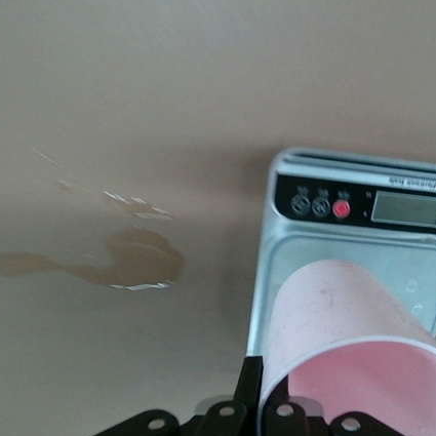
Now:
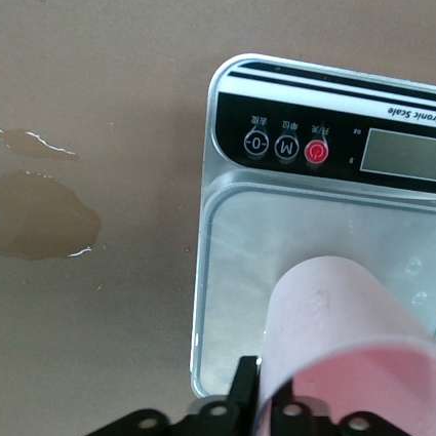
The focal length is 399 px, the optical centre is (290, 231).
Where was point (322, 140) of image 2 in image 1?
[345, 201]
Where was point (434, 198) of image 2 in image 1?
[423, 237]
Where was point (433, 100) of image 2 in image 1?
[419, 171]
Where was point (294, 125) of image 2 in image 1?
[326, 192]
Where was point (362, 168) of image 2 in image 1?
[373, 218]
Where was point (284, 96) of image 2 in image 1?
[320, 174]
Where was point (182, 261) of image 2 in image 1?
[241, 287]
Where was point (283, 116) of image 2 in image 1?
[319, 187]
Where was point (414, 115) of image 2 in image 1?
[407, 182]
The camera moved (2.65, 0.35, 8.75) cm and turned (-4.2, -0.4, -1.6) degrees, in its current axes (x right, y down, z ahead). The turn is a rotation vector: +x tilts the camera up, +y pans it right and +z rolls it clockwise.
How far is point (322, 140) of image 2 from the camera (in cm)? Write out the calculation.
In image 1: (345, 201)
Lens distortion: small
Without the rotation = (345, 201) rotated by (4.2, 0.4, 1.6) degrees = (350, 173)
Disparity in y = 173 - 140 = 33 px
Pixels from centre = 173 - 231 = -58 px
Depth = (focal length * move down - pixels from centre * move ahead) / disparity = (399 * 0.35 - (-58) * 8.75) / 33 = (139.65 - (-507.5)) / 33 = 647.15 / 33 = 19.6 cm
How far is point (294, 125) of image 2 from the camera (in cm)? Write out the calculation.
In image 1: (326, 192)
Lens distortion: small
Without the rotation = (326, 192) rotated by (4.2, 0.4, 1.6) degrees = (331, 163)
Disparity in y = 163 - 125 = 38 px
Pixels from centre = 163 - 231 = -68 px
Depth = (focal length * move down - pixels from centre * move ahead) / disparity = (399 * 0.35 - (-68) * 8.75) / 38 = (139.65 - (-595)) / 38 = 734.65 / 38 = 19.3 cm
